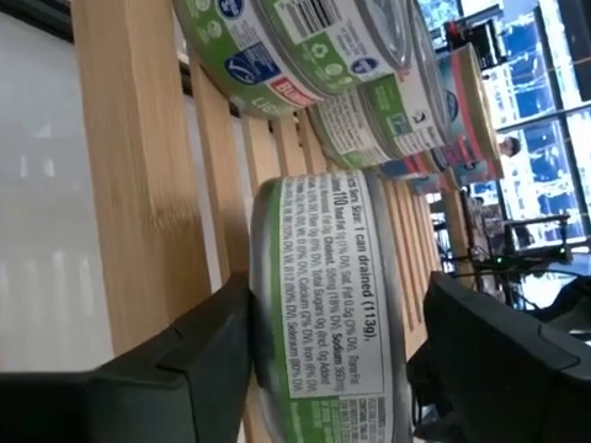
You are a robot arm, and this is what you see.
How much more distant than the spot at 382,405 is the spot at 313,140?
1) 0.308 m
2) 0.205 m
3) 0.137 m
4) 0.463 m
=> 3
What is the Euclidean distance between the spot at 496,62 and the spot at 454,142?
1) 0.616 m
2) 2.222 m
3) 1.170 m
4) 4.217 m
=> 4
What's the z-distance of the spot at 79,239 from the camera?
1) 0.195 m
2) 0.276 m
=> 2
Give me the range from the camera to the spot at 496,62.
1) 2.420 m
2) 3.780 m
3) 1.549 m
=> 2
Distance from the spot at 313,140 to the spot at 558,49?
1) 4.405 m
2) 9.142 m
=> 1
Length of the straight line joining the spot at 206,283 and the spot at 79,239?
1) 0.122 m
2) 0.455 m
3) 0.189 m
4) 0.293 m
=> 3
